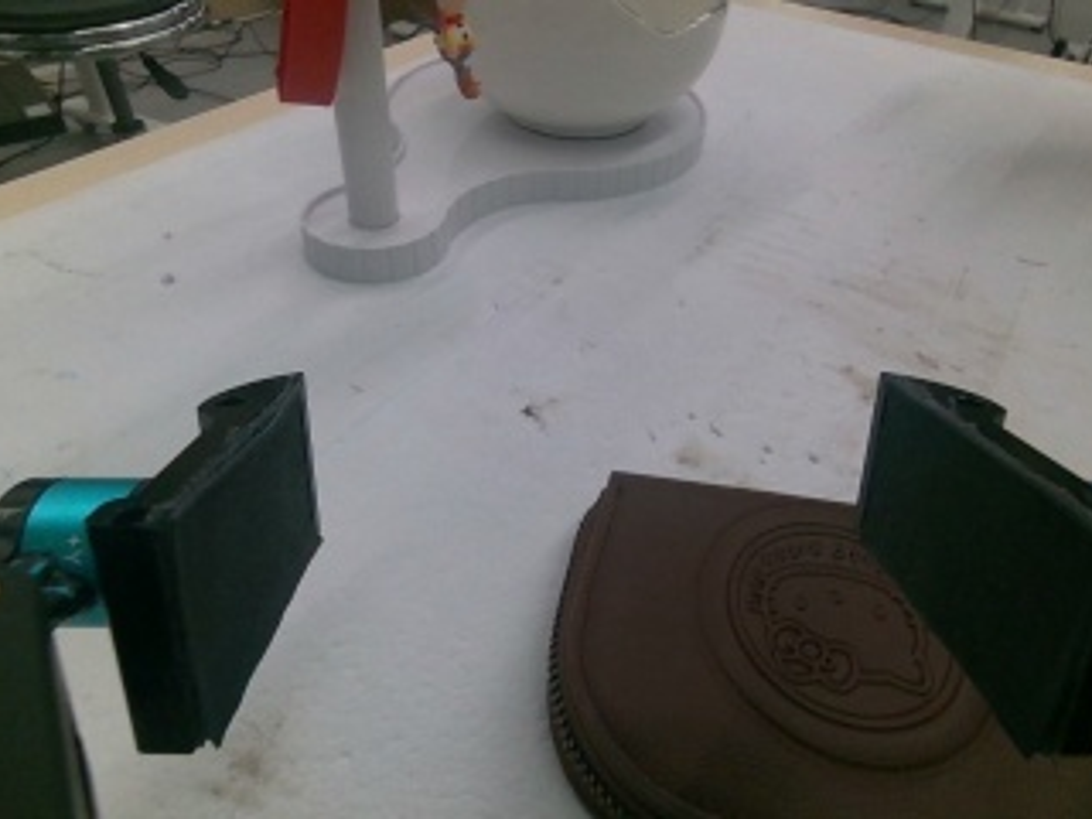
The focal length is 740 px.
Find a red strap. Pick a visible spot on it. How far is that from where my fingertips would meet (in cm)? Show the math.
Where the fingertips would meet: pixel (585, 458), depth ≈ 11.4 cm
Red strap: pixel (312, 87), depth ≈ 23.8 cm
Forward = object depth - fingertip depth = 23.8 - 11.4 = 12.4 cm
Right of the fingertips ≈ -7.8 cm
Down from the fingertips ≈ -11.2 cm
Distance = sqrt(forward^2 + right^2 + down^2) = sqrt(12.4^2 + (-7.8)^2 + (-11.2)^2) = 18.4 cm
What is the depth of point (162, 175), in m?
0.350
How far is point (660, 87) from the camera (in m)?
0.332
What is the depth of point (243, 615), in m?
0.075
